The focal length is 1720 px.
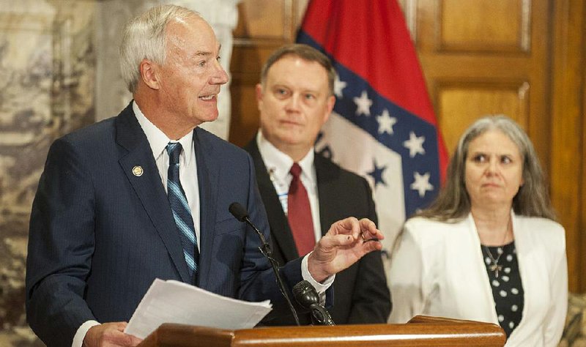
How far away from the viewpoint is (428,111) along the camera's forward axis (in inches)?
347

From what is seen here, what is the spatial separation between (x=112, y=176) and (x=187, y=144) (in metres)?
0.36

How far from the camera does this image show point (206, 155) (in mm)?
4939

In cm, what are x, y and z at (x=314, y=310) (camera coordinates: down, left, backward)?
(33, -5, -417)

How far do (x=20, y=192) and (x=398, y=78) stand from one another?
2.07 metres

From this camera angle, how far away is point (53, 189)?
442 cm

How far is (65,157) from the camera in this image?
4490 mm

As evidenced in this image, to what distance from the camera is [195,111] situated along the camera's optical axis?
4.68m

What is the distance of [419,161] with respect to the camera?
8.71 meters

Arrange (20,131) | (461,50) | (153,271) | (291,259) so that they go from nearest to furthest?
(153,271), (291,259), (20,131), (461,50)

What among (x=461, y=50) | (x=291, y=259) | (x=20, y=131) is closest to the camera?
(x=291, y=259)

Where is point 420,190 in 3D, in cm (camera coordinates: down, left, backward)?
(9, -64, -867)

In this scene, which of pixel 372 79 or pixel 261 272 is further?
pixel 372 79

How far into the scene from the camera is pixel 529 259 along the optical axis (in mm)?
7295

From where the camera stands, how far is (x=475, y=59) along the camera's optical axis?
9815mm

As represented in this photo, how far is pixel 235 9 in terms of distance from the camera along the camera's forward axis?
8208mm

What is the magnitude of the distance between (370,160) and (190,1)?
4.32 feet

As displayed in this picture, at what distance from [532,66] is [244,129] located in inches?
71.6

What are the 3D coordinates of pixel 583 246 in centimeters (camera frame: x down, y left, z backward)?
(42, -168, -996)

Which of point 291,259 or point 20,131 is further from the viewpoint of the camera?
point 20,131

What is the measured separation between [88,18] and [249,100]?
130cm

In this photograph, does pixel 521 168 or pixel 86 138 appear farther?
pixel 521 168

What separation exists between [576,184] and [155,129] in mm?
5562
